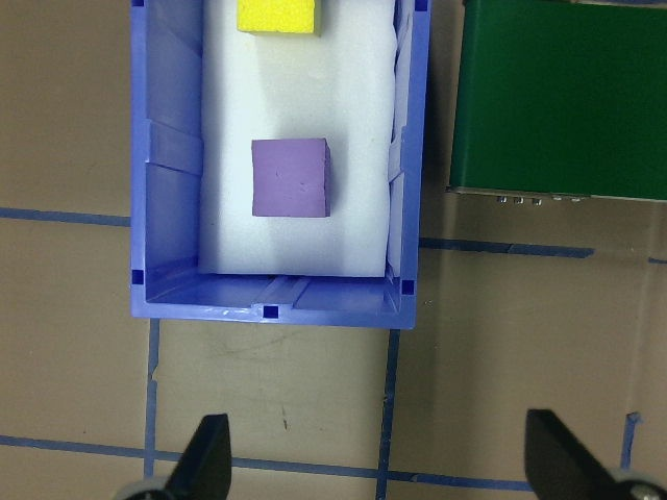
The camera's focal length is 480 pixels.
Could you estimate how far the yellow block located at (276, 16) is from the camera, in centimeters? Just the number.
35.9
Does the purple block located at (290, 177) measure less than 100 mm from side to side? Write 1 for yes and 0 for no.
1
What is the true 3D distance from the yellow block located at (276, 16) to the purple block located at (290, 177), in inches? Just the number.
4.7
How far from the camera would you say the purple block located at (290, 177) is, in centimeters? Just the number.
37.1
